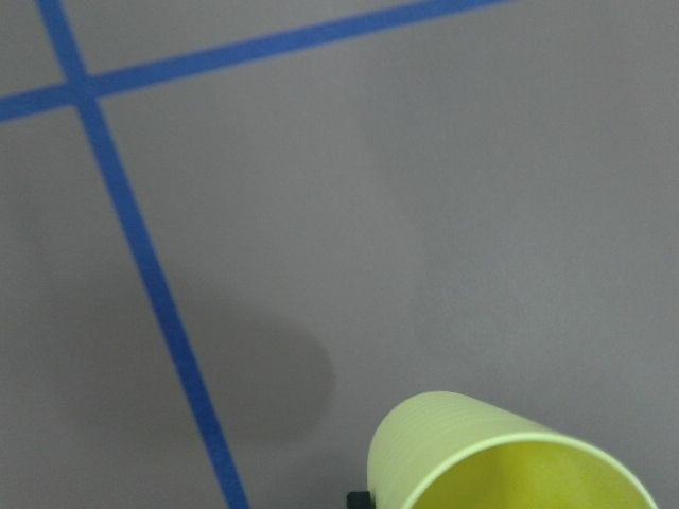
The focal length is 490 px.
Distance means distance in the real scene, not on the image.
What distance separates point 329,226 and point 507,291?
0.341ft

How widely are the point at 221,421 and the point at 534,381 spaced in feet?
0.56

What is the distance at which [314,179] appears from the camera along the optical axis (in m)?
0.26

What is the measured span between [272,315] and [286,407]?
0.05 m

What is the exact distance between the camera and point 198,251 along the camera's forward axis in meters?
0.25

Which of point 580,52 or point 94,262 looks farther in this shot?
point 580,52

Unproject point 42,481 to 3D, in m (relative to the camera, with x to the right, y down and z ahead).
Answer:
(-0.141, 0.107, 0.233)

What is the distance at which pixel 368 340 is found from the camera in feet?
0.87

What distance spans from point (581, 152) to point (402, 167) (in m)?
0.10

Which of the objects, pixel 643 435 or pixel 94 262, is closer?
pixel 94 262

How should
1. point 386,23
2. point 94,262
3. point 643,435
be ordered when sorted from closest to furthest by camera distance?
point 94,262 → point 386,23 → point 643,435

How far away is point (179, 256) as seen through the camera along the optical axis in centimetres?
24.7

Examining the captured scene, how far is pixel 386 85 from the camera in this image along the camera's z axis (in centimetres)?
25.9

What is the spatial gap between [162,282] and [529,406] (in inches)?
8.13

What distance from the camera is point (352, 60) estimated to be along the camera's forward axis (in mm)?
257

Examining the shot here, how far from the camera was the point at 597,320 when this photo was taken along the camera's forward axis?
278 mm

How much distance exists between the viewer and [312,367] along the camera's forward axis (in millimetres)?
263

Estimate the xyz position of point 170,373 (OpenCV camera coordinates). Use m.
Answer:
(-0.085, 0.058, 0.247)

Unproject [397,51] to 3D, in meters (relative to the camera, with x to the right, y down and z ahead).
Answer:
(0.030, -0.109, 0.260)

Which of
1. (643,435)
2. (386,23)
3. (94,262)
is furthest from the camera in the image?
(643,435)

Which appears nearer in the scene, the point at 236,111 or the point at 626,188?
the point at 236,111

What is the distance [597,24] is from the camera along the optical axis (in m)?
0.27

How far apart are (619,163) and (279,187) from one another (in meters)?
0.19
